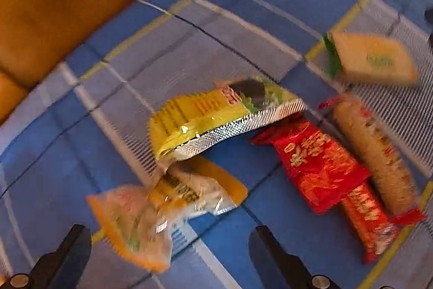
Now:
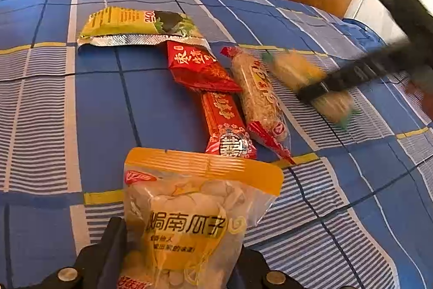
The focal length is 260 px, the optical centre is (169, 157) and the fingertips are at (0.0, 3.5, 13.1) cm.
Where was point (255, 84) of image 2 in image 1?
[380, 156]
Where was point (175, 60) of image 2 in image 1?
[293, 165]
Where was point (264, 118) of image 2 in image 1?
[405, 199]
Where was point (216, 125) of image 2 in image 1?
[368, 234]
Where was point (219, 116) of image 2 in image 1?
[367, 222]
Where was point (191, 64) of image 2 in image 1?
[310, 160]
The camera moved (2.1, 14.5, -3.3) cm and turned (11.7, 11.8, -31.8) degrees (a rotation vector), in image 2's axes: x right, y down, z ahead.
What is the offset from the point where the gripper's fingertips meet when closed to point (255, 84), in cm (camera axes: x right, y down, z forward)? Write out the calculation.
Match in image 1: (380, 156)
Lens distortion: too large to triangulate
Depth: about 17.5 cm
Right of the camera: about 6.2 cm
Down from the camera: about -5.3 cm
Offset = (right, down, depth) - fingertips = (6.2, -5.3, 17.5) - (0.0, 3.5, 13.1) = (6.2, -8.8, 4.4) cm
Is that point where the fingertips would close? no
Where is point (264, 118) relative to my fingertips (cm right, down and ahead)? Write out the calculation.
Match in image 1: (405, 199)
Lens distortion: too large to triangulate
Depth: about 15.5 cm
Right of the camera: about 6.0 cm
Down from the camera: about -2.5 cm
Offset = (right, down, depth) - fingertips = (6.0, -2.5, 15.5) - (0.0, 3.5, 13.1) = (6.0, -6.0, 2.4) cm
Is that point where the fingertips would close? no
